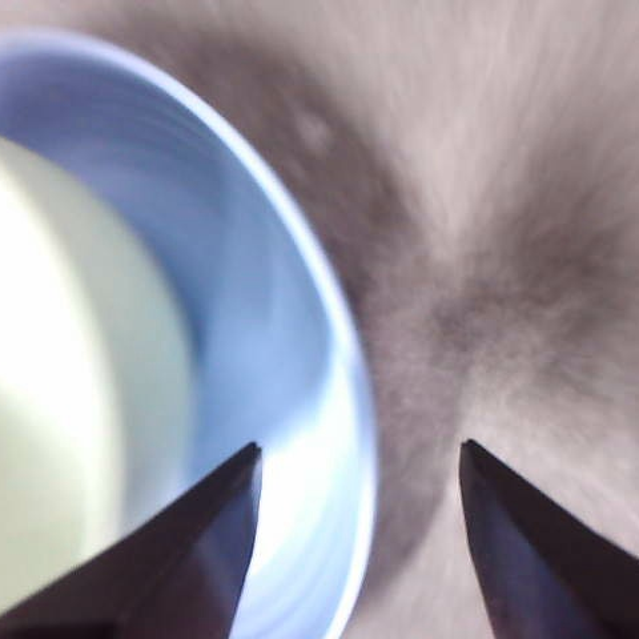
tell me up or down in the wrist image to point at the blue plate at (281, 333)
up
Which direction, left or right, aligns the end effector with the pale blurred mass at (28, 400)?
left
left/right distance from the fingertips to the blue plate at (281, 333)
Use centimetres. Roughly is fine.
left: 2 centimetres
